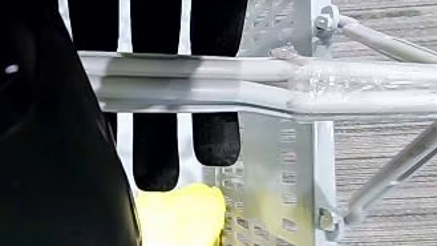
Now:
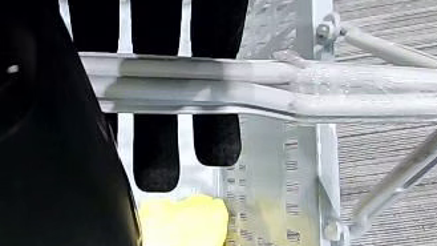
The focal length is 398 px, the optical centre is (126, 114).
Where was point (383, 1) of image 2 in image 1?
[399, 25]
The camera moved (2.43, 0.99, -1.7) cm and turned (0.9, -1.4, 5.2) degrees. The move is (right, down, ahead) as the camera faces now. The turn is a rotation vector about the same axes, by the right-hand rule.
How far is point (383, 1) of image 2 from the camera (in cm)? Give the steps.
Same point in image 1: (399, 25)
Lens distortion: small
With the camera's turn undone = (399, 25) rotated by (-0.9, 1.4, -5.2) degrees = (403, 5)
Disparity in x = 403 - 383 = 20 px
Pixels from centre = 403 - 126 = 277 px
Depth = (focal length · move right - pixels from centre · move ahead) / disparity = (398 · 2.43 - 277 · (-1.7)) / 20 = (967.14 - (-470.9)) / 20 = 1438.04 / 20 = 71.9 cm
